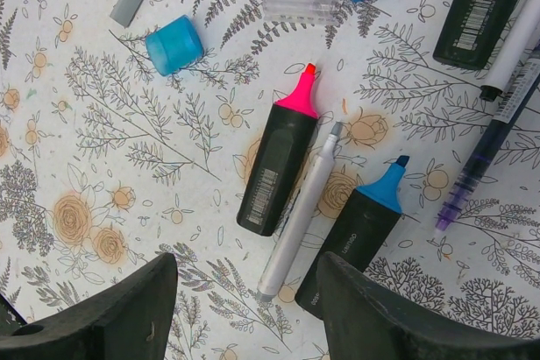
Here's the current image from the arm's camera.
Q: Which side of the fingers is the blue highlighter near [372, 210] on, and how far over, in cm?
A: right 6.4
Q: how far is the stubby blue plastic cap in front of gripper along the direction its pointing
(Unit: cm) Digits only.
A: 15.0
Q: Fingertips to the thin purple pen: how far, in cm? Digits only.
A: 14.2
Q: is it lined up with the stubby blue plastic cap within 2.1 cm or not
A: nope
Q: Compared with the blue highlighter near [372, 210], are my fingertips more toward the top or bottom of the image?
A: bottom
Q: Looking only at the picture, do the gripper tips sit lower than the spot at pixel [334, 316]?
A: nope
